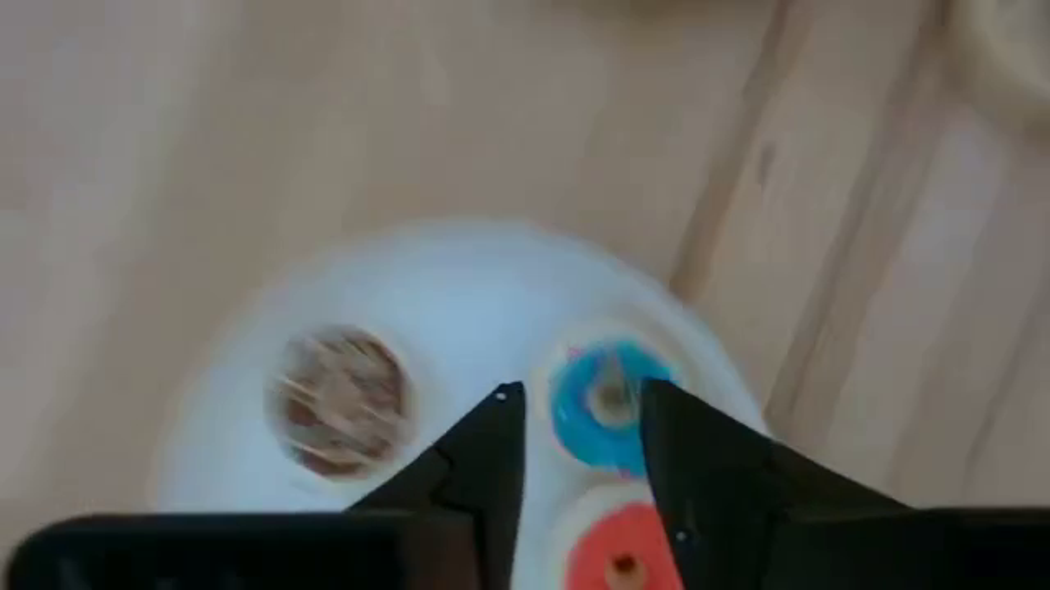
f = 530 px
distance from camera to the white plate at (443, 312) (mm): 173
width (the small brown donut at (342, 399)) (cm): 4.3
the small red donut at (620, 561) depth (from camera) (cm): 15.9
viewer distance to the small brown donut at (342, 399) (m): 0.168
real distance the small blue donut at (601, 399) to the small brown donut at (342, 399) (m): 0.081
